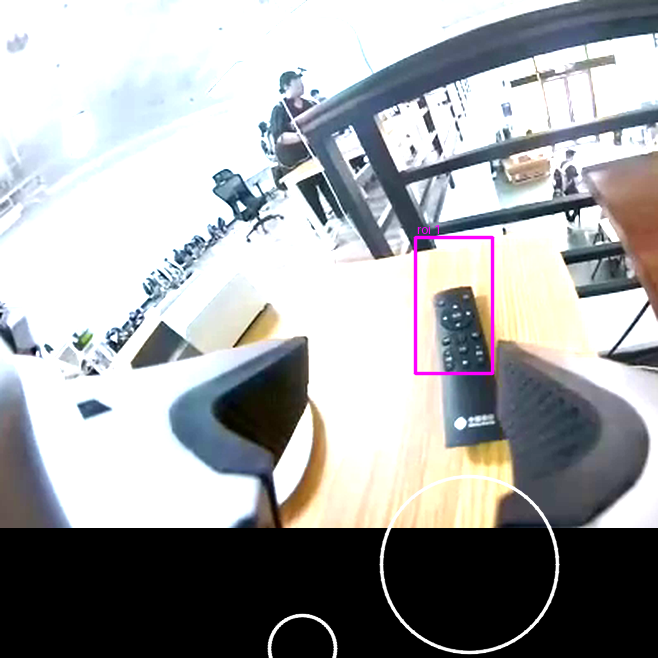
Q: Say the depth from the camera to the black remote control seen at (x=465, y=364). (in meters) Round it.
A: 0.2m.
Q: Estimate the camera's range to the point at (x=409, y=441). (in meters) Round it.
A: 0.2m.
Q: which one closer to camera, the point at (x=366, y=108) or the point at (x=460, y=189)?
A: The point at (x=366, y=108).
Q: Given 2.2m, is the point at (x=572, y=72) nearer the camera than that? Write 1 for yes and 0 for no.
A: 0
